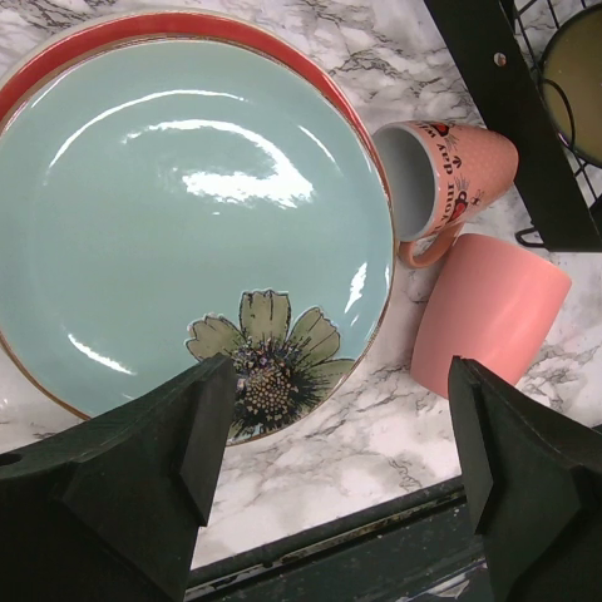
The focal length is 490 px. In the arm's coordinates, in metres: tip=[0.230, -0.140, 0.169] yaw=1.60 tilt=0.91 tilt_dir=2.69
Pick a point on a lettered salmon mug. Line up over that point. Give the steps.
Lettered salmon mug: at (447, 169)
Where the gripper would land: (226, 323)
Error right in the image ≈ 0.111 m
Error up in the image ≈ 0.081 m
Image right, in the arm's axes = (cos(yaw), sin(yaw)) = (cos(1.60), sin(1.60)) = (-0.029, 1.000)
Image up, in the arm's axes = (-sin(yaw), cos(yaw)) = (-1.000, -0.029)
Move = error right × image right + error up × image up = 0.111 × (-0.029, 1.000) + 0.081 × (-1.000, -0.029) = (-0.084, 0.109) m
Target = tip + move = (0.230, -0.140) + (-0.084, 0.109) = (0.146, -0.031) m
Distance to move = √((-0.084)² + 0.109²) = 0.138 m
Already lined up (within 0.02 m)? 0.138 ≥ 0.02, so no
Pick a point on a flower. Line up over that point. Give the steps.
Flower: at (287, 370)
Where the gripper would land: (226, 323)
Error right in the image ≈ 0.033 m
Error up in the image ≈ -0.029 m
Image right, in the arm's axes = (cos(yaw), sin(yaw)) = (cos(1.60), sin(1.60)) = (-0.029, 1.000)
Image up, in the arm's axes = (-sin(yaw), cos(yaw)) = (-1.000, -0.029)
Move = error right × image right + error up × image up = 0.033 × (-0.029, 1.000) + (-0.029) × (-1.000, -0.029) = (0.028, 0.034) m
Target = tip + move = (0.230, -0.140) + (0.028, 0.034) = (0.258, -0.106) m
Distance to move = √(0.028² + 0.034²) = 0.044 m
Already lined up (within 0.02 m)? 0.044 ≥ 0.02, so no
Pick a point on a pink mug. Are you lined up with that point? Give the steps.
Pink mug: at (497, 300)
Where the gripper would land: (226, 323)
Error right in the image ≈ 0.154 m
Error up in the image ≈ 0.007 m
Image right, in the arm's axes = (cos(yaw), sin(yaw)) = (cos(1.60), sin(1.60)) = (-0.029, 1.000)
Image up, in the arm's axes = (-sin(yaw), cos(yaw)) = (-1.000, -0.029)
Move = error right × image right + error up × image up = 0.154 × (-0.029, 1.000) + 0.007 × (-1.000, -0.029) = (-0.011, 0.154) m
Target = tip + move = (0.230, -0.140) + (-0.011, 0.154) = (0.219, 0.014) m
Distance to move = √((-0.011)² + 0.154²) = 0.154 m
Lined up (within 0.02 m)? 0.154 ≥ 0.02, so no
